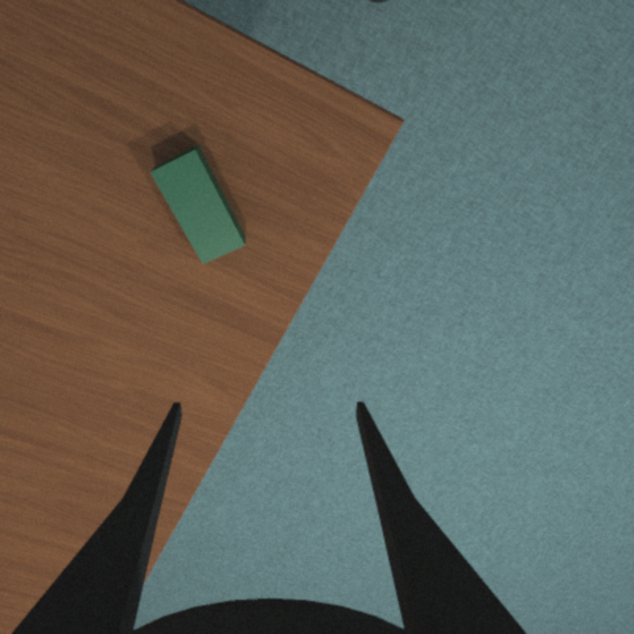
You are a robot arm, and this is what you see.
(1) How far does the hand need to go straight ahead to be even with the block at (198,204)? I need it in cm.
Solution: 25.1 cm.
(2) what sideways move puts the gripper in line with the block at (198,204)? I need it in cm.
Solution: 5.4 cm to the left.
